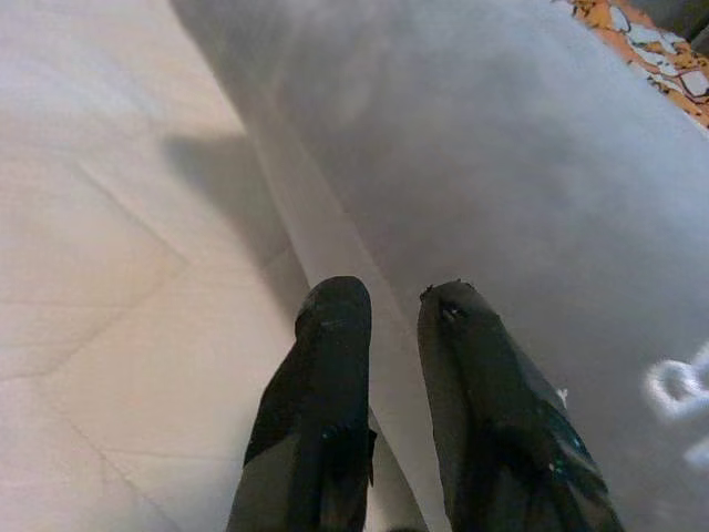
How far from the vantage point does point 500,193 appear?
150mm

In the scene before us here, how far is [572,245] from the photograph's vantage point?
13.6 centimetres

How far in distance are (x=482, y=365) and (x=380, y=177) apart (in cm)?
12.0

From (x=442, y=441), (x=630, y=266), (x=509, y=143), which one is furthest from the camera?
(x=509, y=143)

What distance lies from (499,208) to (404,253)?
36 millimetres

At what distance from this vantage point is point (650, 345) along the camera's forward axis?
0.387 feet

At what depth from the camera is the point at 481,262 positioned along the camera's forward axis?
14.3cm

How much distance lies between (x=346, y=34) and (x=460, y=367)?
0.173 meters

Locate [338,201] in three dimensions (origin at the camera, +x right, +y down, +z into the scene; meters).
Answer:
(-0.008, -0.028, 0.190)

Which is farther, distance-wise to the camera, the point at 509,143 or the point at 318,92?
the point at 318,92

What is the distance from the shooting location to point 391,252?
6.57 inches

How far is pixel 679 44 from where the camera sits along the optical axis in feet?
3.106

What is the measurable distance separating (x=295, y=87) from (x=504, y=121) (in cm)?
10.1

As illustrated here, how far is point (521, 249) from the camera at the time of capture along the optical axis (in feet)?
0.456

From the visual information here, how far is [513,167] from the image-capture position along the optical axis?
153 mm

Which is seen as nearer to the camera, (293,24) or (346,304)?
(346,304)

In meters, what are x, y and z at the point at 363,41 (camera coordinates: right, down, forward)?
(0.002, -0.097, 0.192)

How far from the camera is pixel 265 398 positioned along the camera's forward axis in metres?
0.069

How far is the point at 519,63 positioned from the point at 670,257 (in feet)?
0.294

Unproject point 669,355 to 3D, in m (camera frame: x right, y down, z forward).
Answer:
(0.081, 0.022, 0.116)

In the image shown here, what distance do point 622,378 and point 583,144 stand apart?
8.0 cm

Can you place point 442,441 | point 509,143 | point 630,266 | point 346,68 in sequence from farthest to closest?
1. point 346,68
2. point 509,143
3. point 630,266
4. point 442,441

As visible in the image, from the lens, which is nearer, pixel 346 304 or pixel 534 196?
pixel 346 304
